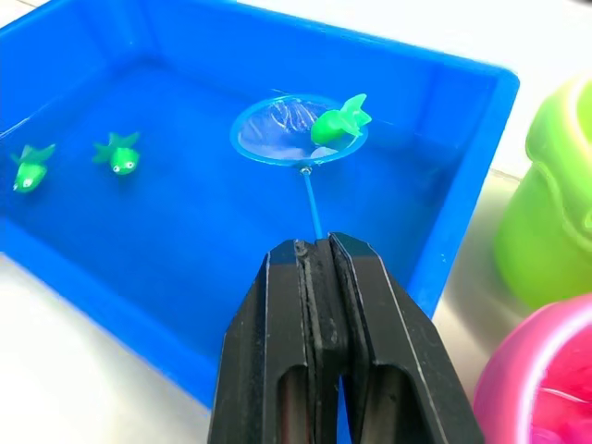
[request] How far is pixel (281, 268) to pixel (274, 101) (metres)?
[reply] About 0.168 metres, straight-line.
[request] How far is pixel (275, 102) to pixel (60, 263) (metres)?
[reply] About 0.143 metres, straight-line.
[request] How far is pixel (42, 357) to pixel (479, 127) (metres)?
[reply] About 0.246 metres, straight-line.
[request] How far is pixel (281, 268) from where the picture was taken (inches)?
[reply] 2.8 inches from the camera.
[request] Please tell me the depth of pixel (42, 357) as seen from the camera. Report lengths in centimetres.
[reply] Its depth is about 18.6 centimetres.
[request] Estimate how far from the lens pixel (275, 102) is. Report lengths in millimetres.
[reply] Close to 218 millimetres.
